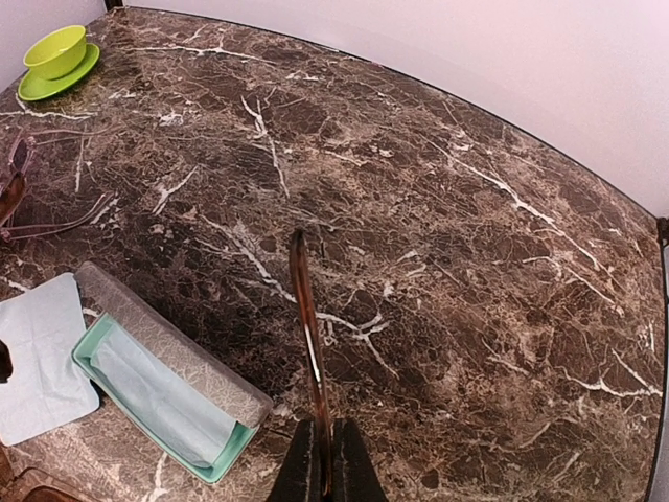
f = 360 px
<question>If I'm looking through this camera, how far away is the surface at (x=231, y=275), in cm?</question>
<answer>30.6cm.</answer>
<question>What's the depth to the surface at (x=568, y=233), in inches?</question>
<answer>14.6in.</answer>
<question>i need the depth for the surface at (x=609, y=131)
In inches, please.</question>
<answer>15.4in.</answer>
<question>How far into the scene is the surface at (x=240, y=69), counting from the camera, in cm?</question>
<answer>44.4cm.</answer>
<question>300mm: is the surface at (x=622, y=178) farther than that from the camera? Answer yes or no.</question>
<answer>Yes.</answer>
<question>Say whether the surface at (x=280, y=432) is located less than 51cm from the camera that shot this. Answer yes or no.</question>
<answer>Yes.</answer>
